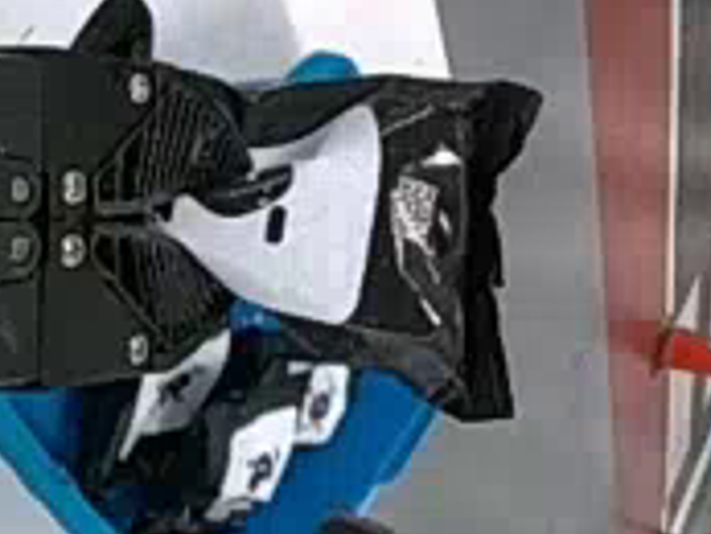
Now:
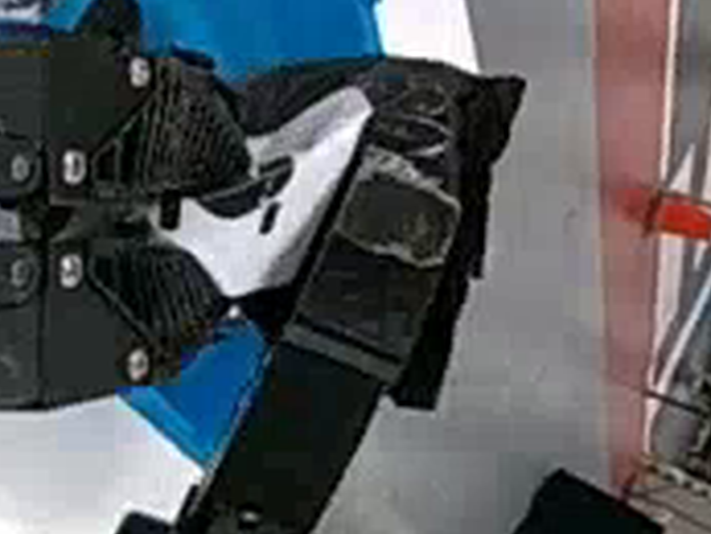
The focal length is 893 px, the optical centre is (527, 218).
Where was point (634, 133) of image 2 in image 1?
[640, 269]
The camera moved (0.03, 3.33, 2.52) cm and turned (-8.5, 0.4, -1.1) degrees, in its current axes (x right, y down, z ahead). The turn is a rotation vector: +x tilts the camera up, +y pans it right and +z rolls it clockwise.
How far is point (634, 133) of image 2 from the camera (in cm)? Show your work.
Match in image 1: (640, 269)
Lens distortion: small
With the camera's turn undone = (640, 269) rotated by (8.5, -0.4, 1.1) degrees = (634, 138)
Disparity in y = 138 − 133 = 5 px, too small to triangulate
Estimated depth ≈ 423.8 cm
